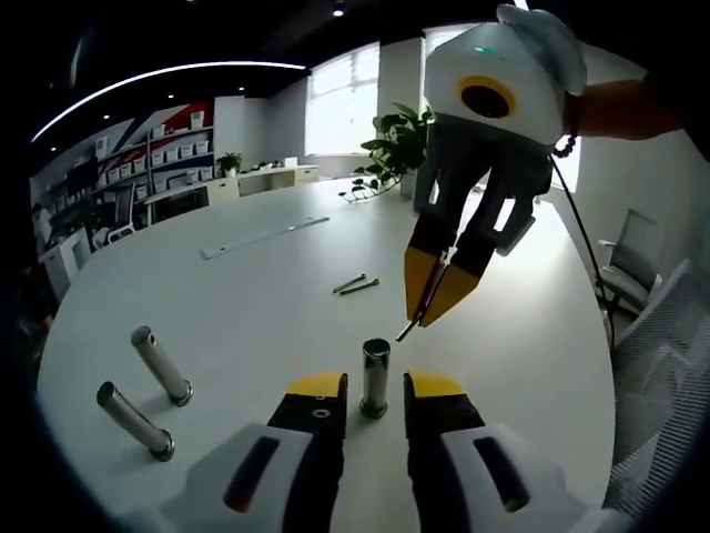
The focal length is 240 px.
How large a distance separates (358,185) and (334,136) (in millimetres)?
3425

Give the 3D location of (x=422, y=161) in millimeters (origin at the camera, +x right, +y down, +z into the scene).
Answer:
(165, -351, 686)

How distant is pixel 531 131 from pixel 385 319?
197 millimetres

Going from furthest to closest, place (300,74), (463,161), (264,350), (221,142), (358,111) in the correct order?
(221,142) → (300,74) → (358,111) → (264,350) → (463,161)

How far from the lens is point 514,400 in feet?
0.444

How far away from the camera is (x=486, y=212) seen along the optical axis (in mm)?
121

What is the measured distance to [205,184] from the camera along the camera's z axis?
211.9 centimetres

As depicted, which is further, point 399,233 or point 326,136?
point 326,136

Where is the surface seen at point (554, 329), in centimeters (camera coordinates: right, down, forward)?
(21.0, 6.7, 20.2)

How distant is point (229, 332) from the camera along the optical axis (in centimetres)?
19.3

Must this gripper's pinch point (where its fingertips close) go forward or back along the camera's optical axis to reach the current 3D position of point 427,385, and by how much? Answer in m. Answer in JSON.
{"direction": "back", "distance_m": 0.021}

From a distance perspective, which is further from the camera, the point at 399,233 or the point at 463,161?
the point at 399,233

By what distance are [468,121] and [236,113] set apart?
5.917 m

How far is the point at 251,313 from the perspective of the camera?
0.731 feet

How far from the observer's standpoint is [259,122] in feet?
13.962

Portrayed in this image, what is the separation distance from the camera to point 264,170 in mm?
3041

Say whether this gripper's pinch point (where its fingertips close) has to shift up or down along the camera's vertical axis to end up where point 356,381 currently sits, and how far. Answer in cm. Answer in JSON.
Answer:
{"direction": "down", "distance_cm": 2.3}

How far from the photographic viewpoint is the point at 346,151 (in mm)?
3361

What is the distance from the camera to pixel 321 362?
175 millimetres

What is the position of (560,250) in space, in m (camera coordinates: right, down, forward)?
(0.462, -0.050, 0.432)

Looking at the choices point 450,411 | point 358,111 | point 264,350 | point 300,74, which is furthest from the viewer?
point 300,74

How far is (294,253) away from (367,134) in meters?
3.266

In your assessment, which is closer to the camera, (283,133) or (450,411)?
(450,411)

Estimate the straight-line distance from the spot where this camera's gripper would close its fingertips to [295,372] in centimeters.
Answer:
8.1

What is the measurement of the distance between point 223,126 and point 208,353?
569.5 cm

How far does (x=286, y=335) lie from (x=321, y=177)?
4.086 meters

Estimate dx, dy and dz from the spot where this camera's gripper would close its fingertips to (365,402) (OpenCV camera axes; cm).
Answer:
(-0.7, 2.5, 1.7)
